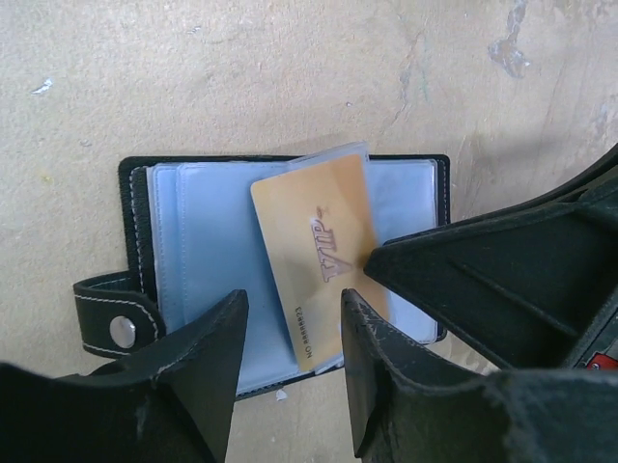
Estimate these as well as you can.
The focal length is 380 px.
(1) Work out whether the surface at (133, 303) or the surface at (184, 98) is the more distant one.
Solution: The surface at (184, 98).
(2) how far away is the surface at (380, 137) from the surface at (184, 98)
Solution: Roughly 9.2 centimeters.
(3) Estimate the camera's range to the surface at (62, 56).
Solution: Roughly 12.2 centimeters.
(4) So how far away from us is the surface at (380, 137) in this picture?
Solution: Roughly 18.4 centimeters.
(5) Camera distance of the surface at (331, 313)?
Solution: Roughly 16.5 centimeters.
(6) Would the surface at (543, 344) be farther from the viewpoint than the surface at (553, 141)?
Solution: No.
